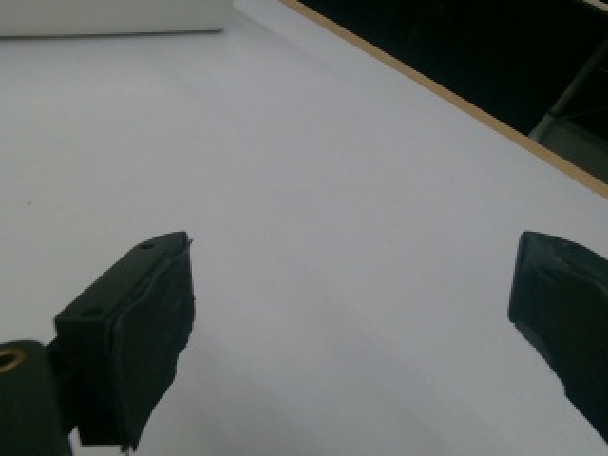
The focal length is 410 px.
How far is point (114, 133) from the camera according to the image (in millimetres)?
242

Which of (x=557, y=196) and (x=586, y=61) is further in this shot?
(x=586, y=61)

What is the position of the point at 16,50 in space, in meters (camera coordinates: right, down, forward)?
(-0.189, -0.117, 0.275)

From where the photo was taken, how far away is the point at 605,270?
0.07 m

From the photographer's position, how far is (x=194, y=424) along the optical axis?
142 mm

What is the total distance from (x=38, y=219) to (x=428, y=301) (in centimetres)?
18.9

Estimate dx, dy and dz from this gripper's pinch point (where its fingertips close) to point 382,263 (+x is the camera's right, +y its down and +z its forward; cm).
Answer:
(3.1, 1.3, 11.3)

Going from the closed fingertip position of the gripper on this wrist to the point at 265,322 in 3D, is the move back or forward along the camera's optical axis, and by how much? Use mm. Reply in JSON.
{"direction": "forward", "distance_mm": 66}

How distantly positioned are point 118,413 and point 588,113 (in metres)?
1.92

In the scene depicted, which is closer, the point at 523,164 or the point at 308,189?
the point at 308,189

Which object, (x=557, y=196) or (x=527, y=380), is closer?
(x=527, y=380)

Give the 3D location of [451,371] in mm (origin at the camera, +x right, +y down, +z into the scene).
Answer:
(67, 65, 186)

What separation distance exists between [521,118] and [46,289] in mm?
2044

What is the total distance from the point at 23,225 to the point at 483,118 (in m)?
0.47

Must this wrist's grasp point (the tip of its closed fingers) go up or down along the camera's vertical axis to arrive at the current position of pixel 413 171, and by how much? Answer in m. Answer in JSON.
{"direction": "up", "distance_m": 0.048}

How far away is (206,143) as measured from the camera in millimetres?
259

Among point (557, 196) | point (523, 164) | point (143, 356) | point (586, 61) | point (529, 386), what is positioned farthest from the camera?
point (586, 61)

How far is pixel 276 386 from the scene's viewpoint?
159mm

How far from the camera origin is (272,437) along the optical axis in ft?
0.48

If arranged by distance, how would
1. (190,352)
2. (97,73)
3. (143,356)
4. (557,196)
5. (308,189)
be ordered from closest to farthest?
(143,356) → (190,352) → (308,189) → (97,73) → (557,196)

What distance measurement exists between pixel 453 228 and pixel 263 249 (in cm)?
13.2

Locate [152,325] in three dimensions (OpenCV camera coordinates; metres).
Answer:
(-0.027, 0.018, 0.076)

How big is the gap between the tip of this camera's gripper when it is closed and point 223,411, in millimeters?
80

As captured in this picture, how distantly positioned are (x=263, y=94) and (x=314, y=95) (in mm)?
48

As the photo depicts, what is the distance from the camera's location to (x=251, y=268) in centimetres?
19.7

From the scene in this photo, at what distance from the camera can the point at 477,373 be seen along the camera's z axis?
18.9cm

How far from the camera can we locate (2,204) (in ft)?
0.61
